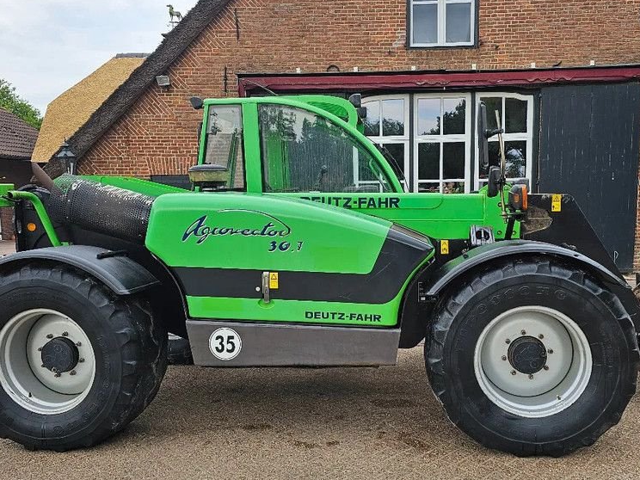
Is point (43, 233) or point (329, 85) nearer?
point (43, 233)

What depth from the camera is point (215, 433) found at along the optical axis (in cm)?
358

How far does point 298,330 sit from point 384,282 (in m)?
0.59

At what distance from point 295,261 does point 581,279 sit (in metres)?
1.65

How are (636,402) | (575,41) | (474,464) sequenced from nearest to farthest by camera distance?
(474,464), (636,402), (575,41)

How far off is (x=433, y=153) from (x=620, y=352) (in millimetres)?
8343

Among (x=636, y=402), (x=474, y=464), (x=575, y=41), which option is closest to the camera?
(x=474, y=464)

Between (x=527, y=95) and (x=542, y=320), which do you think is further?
(x=527, y=95)

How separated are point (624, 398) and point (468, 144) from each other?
8.39 meters

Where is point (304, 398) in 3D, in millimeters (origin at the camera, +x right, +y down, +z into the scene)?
(-115, 1190, 4150)

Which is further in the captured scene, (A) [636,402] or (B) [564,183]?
(B) [564,183]

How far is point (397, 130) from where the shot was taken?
1100cm

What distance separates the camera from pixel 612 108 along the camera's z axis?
10.2m

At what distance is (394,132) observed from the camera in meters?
11.0

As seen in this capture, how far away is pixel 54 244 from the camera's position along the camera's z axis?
4.05 m

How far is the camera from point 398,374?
463 centimetres

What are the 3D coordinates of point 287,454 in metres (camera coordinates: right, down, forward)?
(-0.19, 1.26, 3.24)

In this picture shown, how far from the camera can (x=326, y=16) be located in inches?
429

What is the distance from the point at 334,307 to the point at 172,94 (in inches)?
360

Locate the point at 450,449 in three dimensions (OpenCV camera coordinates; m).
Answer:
(0.77, 1.23, 3.20)

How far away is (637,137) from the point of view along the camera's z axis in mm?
10204

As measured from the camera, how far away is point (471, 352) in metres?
3.07

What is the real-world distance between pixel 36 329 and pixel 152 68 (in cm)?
872
